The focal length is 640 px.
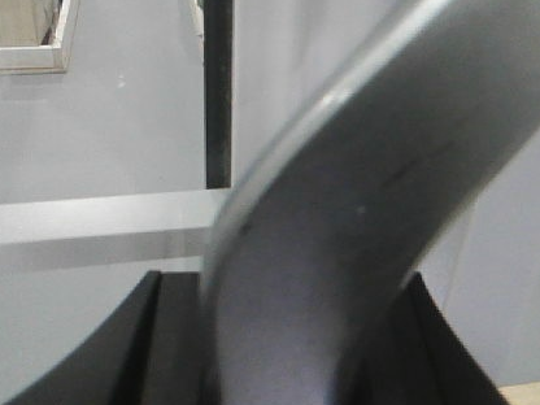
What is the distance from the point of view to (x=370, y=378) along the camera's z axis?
8.6 centimetres

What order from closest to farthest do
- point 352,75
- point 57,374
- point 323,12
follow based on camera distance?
1. point 352,75
2. point 57,374
3. point 323,12

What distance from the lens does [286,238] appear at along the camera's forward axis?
0.238 feet

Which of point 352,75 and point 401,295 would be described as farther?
point 401,295

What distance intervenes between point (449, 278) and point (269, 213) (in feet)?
0.653

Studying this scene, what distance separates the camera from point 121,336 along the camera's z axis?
9.5 centimetres

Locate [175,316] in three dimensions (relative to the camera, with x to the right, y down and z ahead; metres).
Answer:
(-0.015, 0.018, 0.102)

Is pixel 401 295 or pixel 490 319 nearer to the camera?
pixel 401 295

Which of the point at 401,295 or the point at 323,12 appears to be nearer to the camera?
the point at 401,295

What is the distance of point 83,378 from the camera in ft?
0.279

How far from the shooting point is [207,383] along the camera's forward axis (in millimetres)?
91

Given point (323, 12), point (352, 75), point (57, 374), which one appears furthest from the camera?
point (323, 12)

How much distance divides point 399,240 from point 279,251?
0.045 feet

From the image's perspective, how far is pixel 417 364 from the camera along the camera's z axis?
0.088m

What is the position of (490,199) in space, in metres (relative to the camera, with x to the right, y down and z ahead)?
(0.081, -0.001, 0.235)

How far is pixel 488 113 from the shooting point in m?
0.067

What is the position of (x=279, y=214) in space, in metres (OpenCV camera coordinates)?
(0.001, 0.001, 0.071)

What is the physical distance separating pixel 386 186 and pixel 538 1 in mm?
24

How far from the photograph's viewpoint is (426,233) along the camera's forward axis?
0.074 m

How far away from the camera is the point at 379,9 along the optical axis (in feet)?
0.718

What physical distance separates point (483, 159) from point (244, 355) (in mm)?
39

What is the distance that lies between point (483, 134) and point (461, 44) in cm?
1.0

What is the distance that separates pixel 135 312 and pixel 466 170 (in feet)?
0.189
